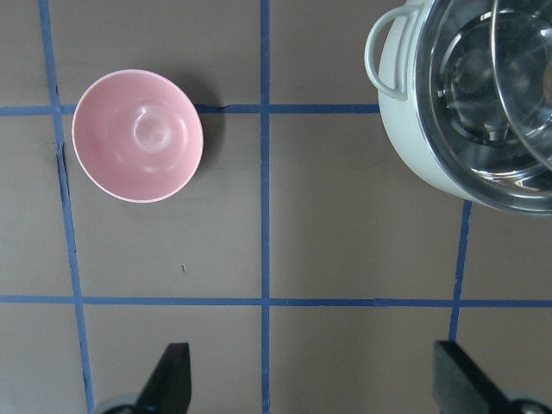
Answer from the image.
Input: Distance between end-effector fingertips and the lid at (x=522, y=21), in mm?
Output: Around 395 mm
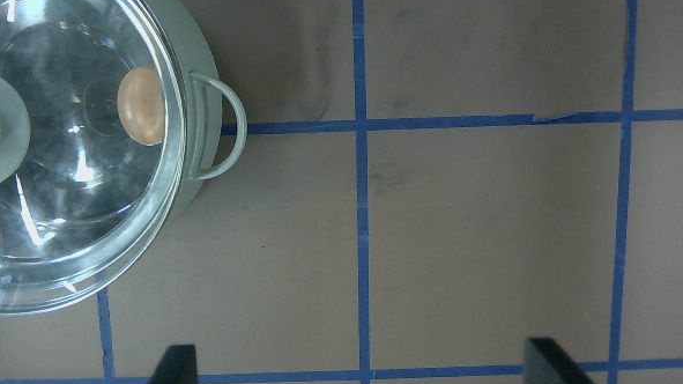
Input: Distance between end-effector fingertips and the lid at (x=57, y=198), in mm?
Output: Around 340 mm
